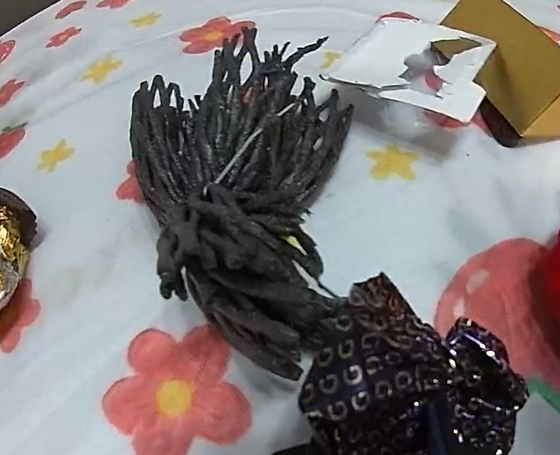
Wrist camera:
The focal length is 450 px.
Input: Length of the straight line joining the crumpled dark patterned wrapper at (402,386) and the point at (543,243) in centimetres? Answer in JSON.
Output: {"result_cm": 11.4}
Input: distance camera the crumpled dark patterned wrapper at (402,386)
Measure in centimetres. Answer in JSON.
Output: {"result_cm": 9.3}
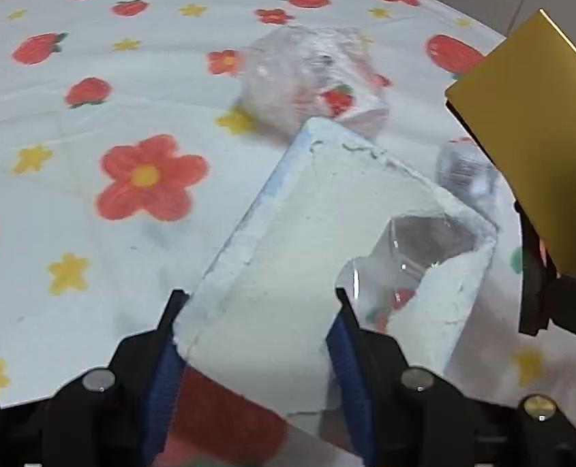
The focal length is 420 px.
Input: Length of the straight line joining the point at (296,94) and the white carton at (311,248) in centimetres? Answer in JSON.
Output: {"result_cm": 14.7}
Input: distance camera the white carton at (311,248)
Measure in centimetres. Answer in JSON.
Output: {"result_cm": 10.6}
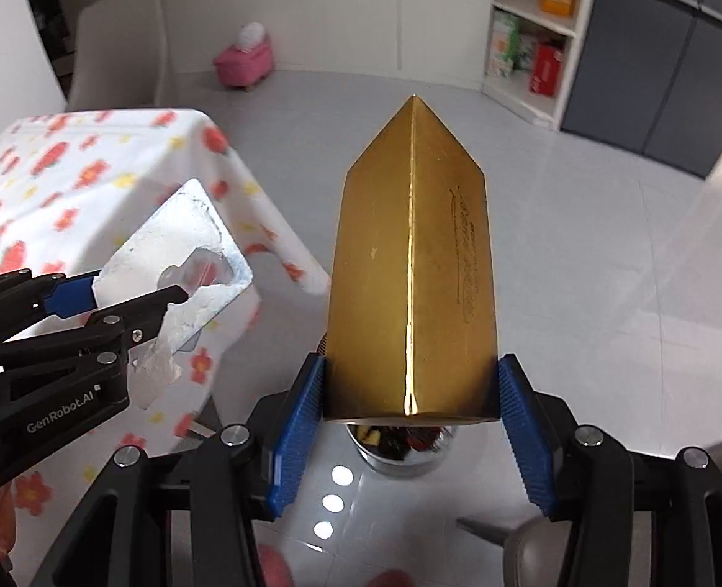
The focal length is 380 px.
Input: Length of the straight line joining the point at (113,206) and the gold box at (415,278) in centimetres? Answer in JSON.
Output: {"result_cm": 35.1}
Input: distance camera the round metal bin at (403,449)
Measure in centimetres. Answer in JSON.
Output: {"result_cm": 82.5}
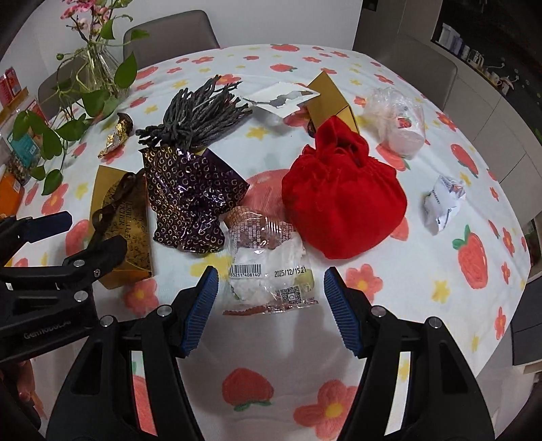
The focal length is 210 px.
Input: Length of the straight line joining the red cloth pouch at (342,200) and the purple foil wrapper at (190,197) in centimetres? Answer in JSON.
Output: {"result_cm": 9.2}
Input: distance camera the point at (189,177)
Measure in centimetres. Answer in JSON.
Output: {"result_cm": 12.2}
